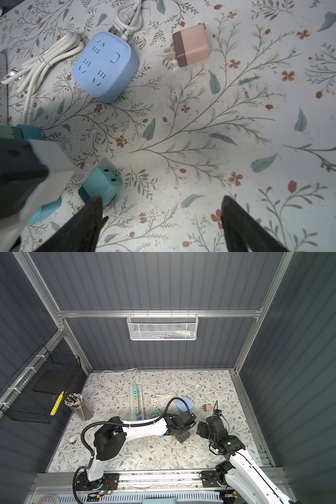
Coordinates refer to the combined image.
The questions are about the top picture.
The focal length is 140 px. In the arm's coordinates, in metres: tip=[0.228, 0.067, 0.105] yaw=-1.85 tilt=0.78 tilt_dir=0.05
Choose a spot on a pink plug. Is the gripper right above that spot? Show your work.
Pink plug: at (191, 44)
Going straight down, the gripper lands at: (183, 183)
Offset right in the image: about 0.024 m
Offset up in the image: about 0.168 m
Image right, in the arm's axes = (cos(yaw), sin(yaw)) = (cos(-1.85), sin(-1.85)) = (-0.276, -0.961)
Image up, in the arm's axes = (-sin(yaw), cos(yaw)) = (0.961, -0.276)
Move = offset right * image right + offset up * image up = 0.024 * (-0.276, -0.961) + 0.168 * (0.961, -0.276) = (0.155, -0.069) m
Target = tip + move = (0.228, 0.067) + (0.155, -0.069) = (0.383, -0.002) m
Length of the move = sqrt(0.155^2 + (-0.069)^2) = 0.170 m
Lined up (within 0.02 m)? 0.170 >= 0.02, so no
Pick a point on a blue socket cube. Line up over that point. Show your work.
Blue socket cube: at (105, 65)
Going straight down, the gripper lands at: (183, 183)
Offset right in the image: about -0.111 m
Offset up in the image: about 0.165 m
Image right, in the arm's axes = (cos(yaw), sin(yaw)) = (cos(-1.85), sin(-1.85)) = (-0.276, -0.961)
Image up, in the arm's axes = (-sin(yaw), cos(yaw)) = (0.961, -0.276)
Move = offset right * image right + offset up * image up = -0.111 * (-0.276, -0.961) + 0.165 * (0.961, -0.276) = (0.189, 0.061) m
Target = tip + move = (0.228, 0.067) + (0.189, 0.061) = (0.417, 0.128) m
Length of the move = sqrt(0.189^2 + 0.061^2) = 0.199 m
Lined up before the move (within 0.02 m)? 0.199 >= 0.02, so no
